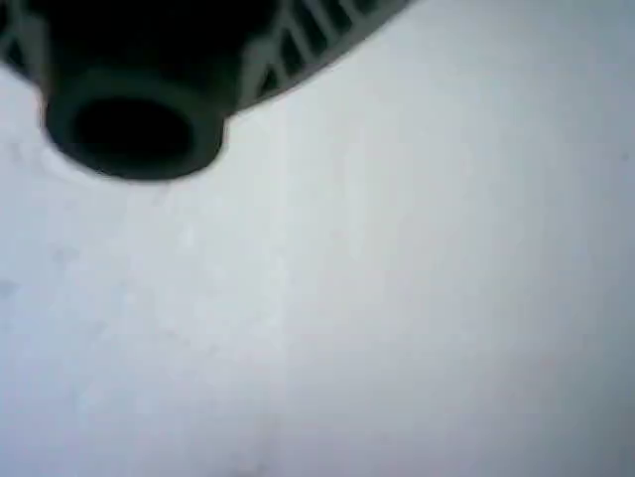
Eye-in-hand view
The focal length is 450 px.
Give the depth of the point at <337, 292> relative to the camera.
23.2 cm or so.
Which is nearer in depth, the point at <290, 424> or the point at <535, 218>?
I'd say the point at <535, 218>.
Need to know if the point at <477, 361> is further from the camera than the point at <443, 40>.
Yes
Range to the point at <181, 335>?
The camera is 24.1 cm from the point at <181, 335>.
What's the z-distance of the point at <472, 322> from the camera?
23.6 cm.
